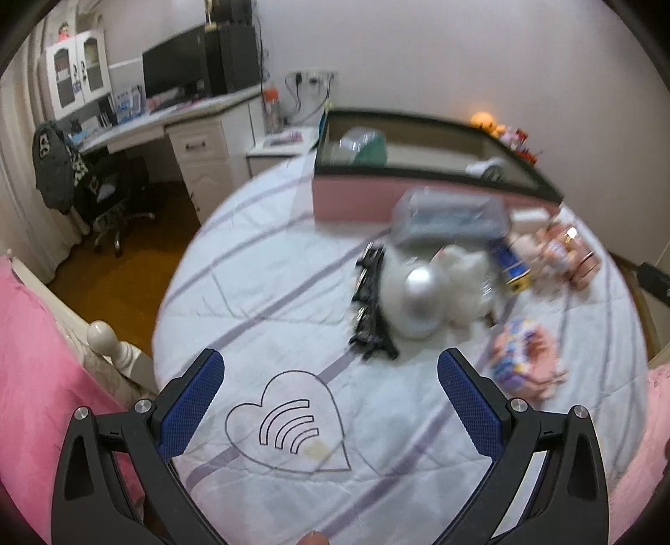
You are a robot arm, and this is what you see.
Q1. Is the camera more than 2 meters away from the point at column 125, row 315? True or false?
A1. false

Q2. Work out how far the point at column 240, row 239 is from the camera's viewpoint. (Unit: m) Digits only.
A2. 0.22

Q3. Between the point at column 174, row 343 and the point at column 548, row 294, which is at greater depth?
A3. point at column 548, row 294

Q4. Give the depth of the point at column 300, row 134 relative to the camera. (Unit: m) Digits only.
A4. 1.12

